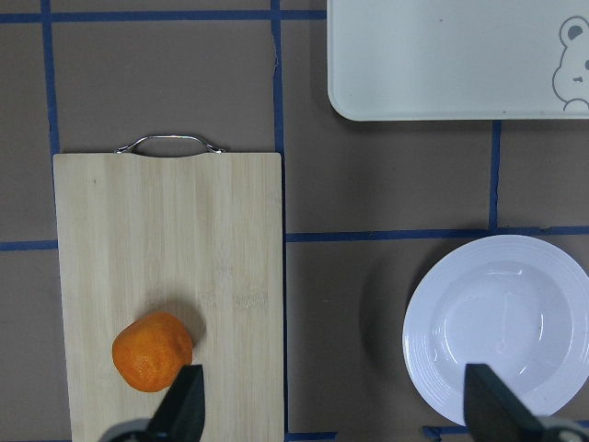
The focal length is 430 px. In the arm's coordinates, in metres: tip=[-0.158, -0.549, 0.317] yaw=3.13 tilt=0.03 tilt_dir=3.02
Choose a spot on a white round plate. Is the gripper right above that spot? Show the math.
White round plate: pixel (503, 303)
Where the gripper would land: (300, 243)
Gap right in the image ≈ 0.234 m
Gap up in the image ≈ -0.072 m
Image right, in the arm's axes = (cos(yaw), sin(yaw)) = (cos(3.13), sin(3.13)) = (-1.000, 0.012)
Image up, in the arm's axes = (-sin(yaw), cos(yaw)) = (-0.012, -1.000)
Move = gap right · image right + gap up · image up = 0.234 · (-1.000, 0.012) + (-0.072) · (-0.012, -1.000) = (-0.233, 0.075) m
Target = tip + move = (-0.158, -0.549) + (-0.233, 0.075) = (-0.391, -0.474) m
Distance to move = √((-0.233)² + 0.075²) = 0.245 m
Lined up (within 0.02 m)? 0.245 ≥ 0.02, so no
